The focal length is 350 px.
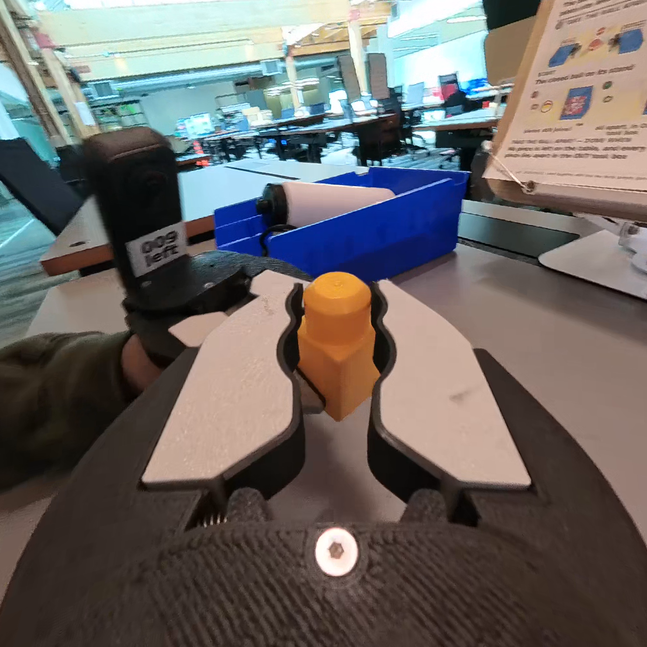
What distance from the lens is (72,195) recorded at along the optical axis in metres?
1.337

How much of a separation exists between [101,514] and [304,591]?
0.036m

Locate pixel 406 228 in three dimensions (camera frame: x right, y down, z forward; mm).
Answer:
(101, -115, 411)

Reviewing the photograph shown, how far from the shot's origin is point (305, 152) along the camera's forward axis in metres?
4.350

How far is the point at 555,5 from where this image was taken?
1.033 feet

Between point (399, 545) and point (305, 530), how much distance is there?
0.045ft

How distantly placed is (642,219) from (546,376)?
0.148 metres

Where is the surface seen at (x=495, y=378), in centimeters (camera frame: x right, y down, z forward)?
(4.2, 1.3, 8.4)

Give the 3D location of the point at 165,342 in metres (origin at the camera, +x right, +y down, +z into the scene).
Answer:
(-0.079, 0.009, 0.182)

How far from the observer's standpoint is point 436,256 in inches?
18.36

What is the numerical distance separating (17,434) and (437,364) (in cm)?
29.3

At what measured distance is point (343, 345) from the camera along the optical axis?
5.41 inches

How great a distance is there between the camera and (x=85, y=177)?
17.7 cm

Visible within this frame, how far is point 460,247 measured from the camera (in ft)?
1.601

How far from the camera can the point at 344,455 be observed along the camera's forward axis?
0.237 m

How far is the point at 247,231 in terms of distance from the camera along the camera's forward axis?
522 millimetres
